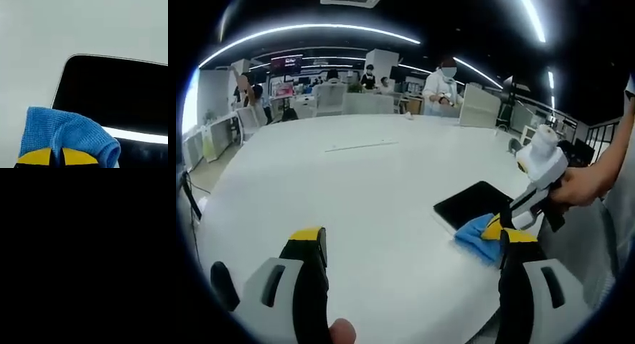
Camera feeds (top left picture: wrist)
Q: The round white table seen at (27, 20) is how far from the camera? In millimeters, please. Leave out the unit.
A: 251
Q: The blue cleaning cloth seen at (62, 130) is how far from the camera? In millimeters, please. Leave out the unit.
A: 111
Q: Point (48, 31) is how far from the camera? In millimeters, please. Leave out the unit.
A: 223
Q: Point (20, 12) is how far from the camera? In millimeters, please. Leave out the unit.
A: 276
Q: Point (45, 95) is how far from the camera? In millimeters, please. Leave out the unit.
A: 166
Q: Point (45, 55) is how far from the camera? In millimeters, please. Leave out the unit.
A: 197
